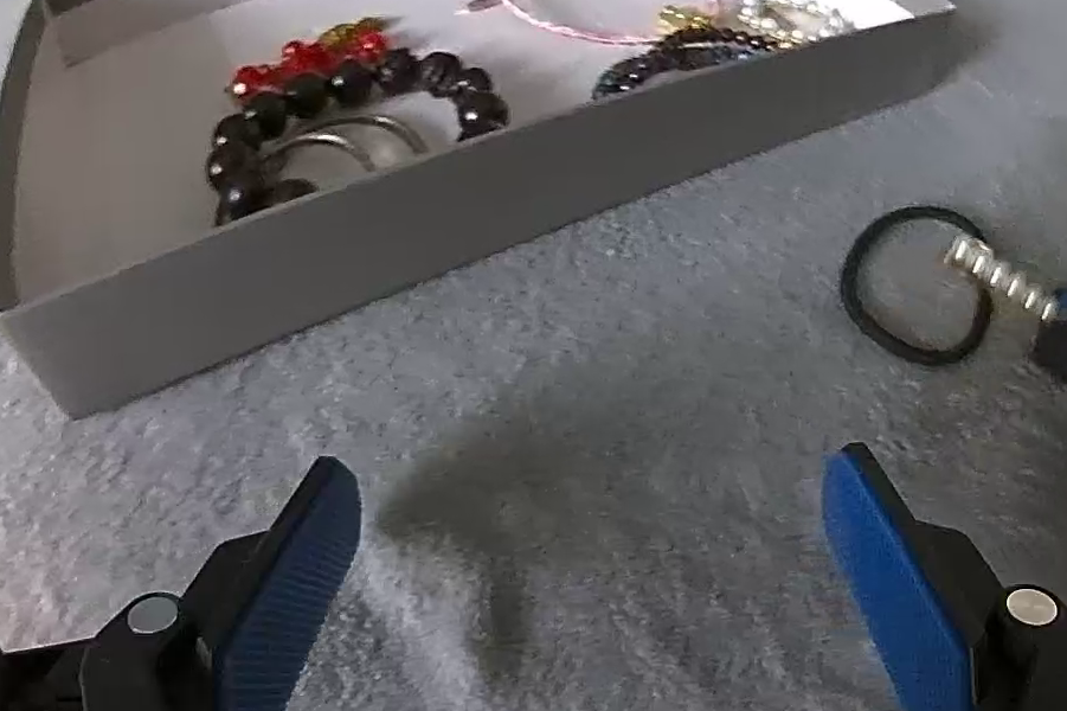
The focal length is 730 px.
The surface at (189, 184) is 0.0 in above the bed.
